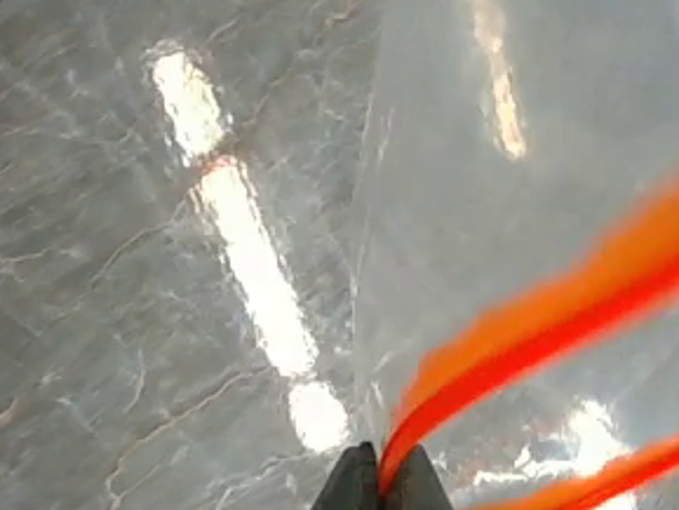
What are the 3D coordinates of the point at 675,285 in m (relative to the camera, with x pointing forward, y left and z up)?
(0.349, -0.130, -0.012)

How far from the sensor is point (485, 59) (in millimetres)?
290

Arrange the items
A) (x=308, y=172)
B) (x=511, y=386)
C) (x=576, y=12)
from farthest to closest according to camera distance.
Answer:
1. (x=511, y=386)
2. (x=576, y=12)
3. (x=308, y=172)

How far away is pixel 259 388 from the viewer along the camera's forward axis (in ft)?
0.898

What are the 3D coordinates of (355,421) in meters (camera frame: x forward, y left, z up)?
(0.291, -0.005, -0.053)

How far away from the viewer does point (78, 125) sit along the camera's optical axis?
23.8 cm

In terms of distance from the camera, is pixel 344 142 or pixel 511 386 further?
pixel 511 386

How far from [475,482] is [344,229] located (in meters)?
0.111

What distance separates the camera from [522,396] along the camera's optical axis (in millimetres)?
327

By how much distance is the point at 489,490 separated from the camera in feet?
1.073

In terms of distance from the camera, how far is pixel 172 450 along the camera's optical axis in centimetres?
26.5

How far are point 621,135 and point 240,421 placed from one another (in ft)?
0.537

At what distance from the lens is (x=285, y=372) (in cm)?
27.6

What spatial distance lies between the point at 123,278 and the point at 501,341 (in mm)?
135

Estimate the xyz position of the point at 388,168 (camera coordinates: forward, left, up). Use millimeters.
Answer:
(282, -15, 26)

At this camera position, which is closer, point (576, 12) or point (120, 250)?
point (120, 250)

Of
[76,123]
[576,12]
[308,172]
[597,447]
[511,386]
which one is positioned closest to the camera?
[76,123]

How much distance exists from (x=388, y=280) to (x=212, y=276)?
58mm

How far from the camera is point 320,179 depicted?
0.887 feet

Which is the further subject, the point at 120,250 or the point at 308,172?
the point at 308,172

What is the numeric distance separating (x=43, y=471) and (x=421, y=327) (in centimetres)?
12.3

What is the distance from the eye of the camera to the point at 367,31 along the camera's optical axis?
269 mm

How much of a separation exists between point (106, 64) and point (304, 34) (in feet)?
0.179
